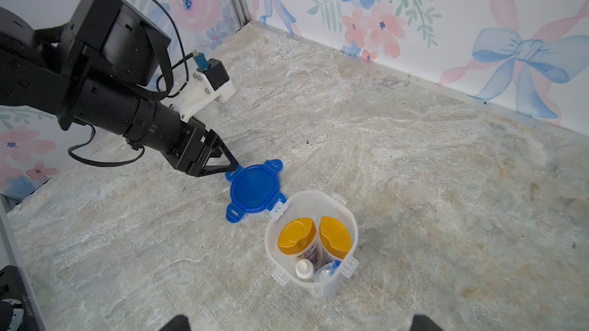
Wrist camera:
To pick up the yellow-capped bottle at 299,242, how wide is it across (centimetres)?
4.3 cm
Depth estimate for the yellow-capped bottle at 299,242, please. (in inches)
8.9 in
